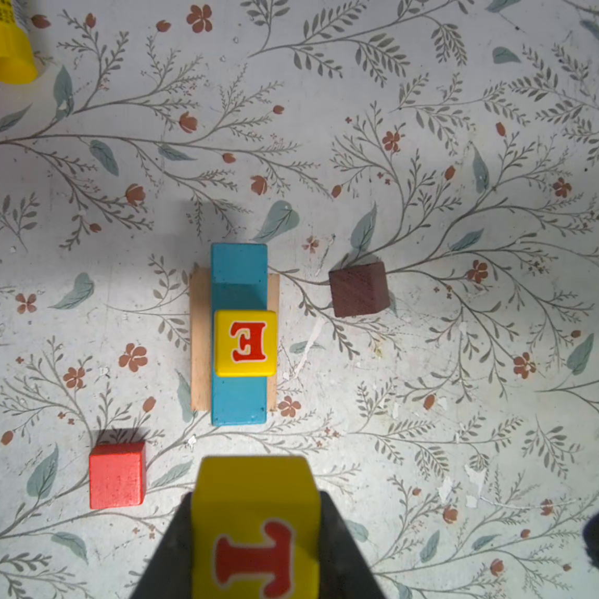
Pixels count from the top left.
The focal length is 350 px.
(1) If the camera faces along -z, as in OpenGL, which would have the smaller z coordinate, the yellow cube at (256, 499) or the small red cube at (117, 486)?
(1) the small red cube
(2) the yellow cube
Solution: 1
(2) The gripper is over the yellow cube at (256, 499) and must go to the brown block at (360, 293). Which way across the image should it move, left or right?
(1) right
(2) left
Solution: 1
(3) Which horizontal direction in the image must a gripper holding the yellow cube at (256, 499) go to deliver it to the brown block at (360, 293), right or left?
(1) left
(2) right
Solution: 2
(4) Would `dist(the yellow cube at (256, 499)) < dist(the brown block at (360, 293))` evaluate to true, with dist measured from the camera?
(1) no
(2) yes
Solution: 2
